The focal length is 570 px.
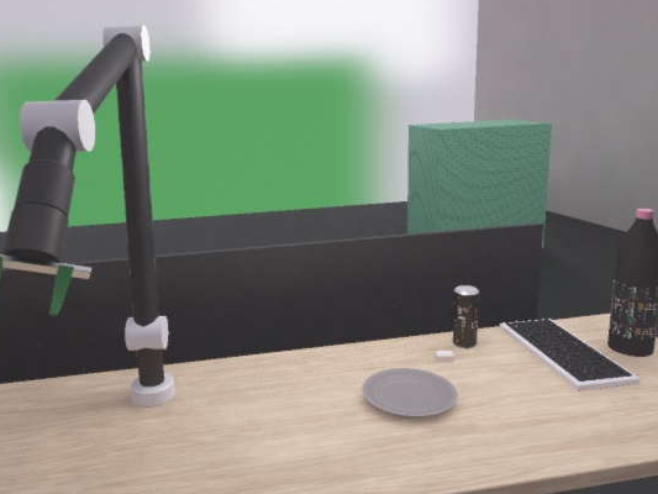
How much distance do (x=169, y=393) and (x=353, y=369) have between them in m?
0.384

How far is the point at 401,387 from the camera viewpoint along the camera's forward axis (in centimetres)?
116.0

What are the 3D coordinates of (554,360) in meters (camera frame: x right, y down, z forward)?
(0.465, 0.233, 1.242)

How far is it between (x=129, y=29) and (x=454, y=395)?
0.897m

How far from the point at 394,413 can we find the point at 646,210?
26.93 inches

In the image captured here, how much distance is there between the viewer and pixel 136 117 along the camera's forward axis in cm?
100.7

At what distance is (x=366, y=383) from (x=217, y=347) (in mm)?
602

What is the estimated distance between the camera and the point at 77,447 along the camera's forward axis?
970 millimetres

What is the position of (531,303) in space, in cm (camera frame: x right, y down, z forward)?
(62.0, 17.2, 183.7)

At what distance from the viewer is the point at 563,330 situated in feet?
4.541

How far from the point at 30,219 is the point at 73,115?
0.471ft

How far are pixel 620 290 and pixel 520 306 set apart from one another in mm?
557

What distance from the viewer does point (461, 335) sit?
1.324 metres

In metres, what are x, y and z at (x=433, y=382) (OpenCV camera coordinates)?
(0.204, 0.266, 1.166)

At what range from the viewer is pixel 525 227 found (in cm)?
176.2

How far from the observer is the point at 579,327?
1439 mm

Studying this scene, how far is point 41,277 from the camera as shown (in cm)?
144.1

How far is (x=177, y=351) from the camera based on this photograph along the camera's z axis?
5.208ft
